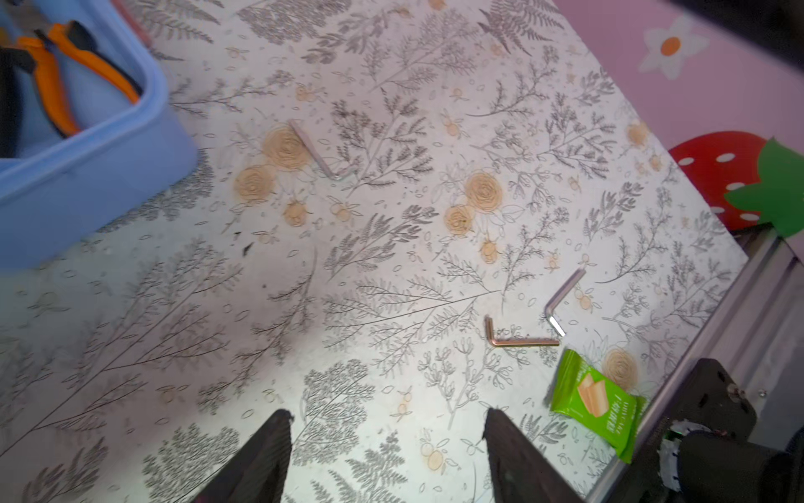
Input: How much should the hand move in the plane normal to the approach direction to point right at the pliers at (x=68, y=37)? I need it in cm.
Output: 22.0 left, 13.2 up
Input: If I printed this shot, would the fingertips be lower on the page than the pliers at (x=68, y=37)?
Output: yes
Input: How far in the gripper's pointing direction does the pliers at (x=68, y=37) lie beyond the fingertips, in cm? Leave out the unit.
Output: 18.2
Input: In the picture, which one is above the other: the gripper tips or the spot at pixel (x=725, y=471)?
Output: the gripper tips
